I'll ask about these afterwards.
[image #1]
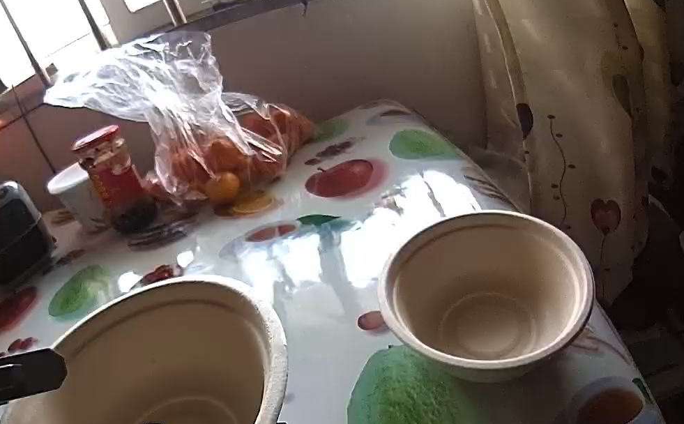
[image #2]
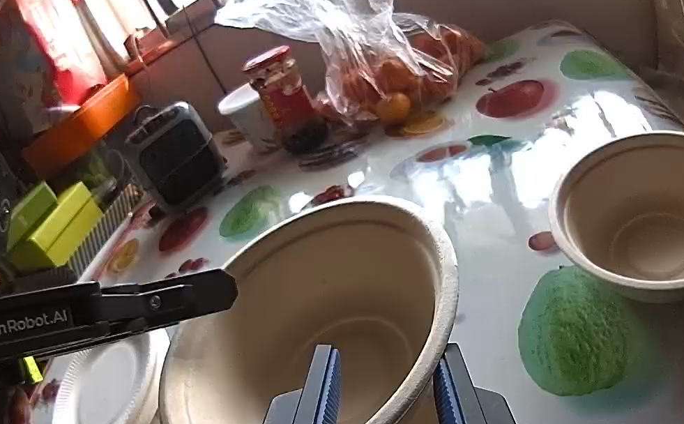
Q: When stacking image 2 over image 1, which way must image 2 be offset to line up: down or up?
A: Down
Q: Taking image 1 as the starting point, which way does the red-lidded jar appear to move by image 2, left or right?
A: Right
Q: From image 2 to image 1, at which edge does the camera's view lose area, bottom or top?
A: Bottom
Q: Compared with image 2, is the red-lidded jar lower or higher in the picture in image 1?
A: Lower
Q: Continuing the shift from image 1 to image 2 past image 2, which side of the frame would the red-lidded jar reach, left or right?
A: Right
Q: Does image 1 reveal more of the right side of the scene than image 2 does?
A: Yes
